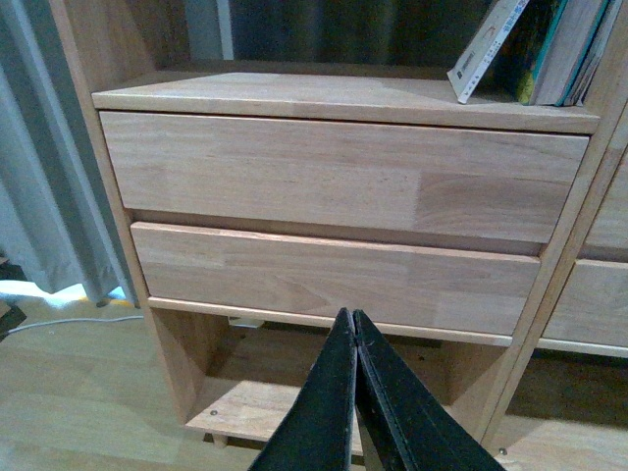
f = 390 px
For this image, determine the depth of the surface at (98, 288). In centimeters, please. About 122.0 centimeters from the camera.
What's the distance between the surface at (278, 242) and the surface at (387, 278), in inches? Around 6.0 inches, point to point.
